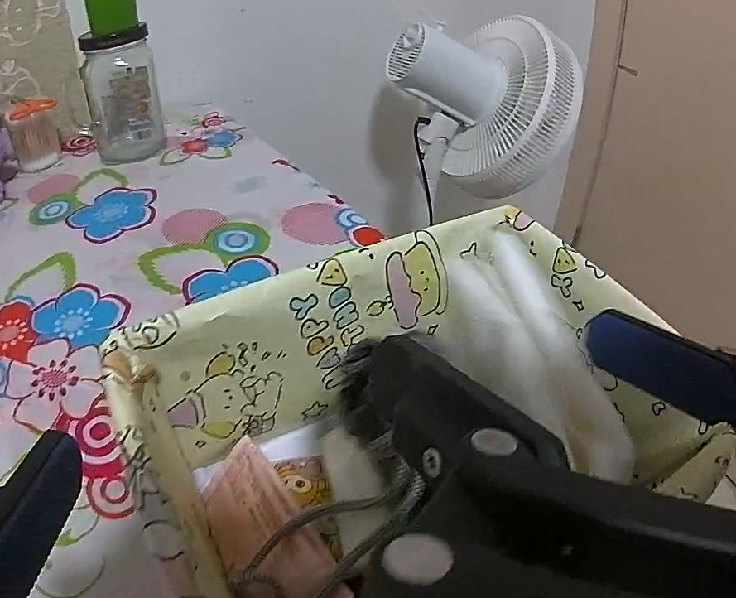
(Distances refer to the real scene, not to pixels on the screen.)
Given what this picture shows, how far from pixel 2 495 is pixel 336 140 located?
788 mm

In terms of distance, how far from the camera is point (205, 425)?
0.647 feet

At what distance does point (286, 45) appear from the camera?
65.6cm

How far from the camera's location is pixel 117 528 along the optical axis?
0.197 m

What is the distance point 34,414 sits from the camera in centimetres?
23.7

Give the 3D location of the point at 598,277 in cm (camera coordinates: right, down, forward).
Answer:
(10.0, -0.9, 20.4)

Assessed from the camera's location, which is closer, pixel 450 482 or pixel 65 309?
pixel 450 482

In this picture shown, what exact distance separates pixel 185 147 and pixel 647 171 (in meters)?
0.977

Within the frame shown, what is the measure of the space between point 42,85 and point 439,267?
54.5cm

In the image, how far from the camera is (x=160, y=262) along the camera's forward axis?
1.140 feet

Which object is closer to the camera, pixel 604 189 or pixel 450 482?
pixel 450 482

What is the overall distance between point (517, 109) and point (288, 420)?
0.573 m

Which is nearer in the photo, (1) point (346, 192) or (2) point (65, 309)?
(2) point (65, 309)

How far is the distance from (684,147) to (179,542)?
1137 mm

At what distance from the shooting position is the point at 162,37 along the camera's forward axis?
0.544 metres

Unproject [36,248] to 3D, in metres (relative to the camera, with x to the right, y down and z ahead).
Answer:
(-0.272, -0.043, 0.357)

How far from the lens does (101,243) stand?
0.364 meters

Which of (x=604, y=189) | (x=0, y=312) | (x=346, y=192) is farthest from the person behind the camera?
(x=604, y=189)

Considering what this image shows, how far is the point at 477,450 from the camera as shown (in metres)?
0.073

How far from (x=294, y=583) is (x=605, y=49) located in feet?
3.896

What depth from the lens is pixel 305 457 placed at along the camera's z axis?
0.663 feet

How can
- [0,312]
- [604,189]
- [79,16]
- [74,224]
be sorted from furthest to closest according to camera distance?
1. [604,189]
2. [79,16]
3. [74,224]
4. [0,312]

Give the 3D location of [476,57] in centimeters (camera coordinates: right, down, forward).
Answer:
(16.4, -33.1, 64.7)
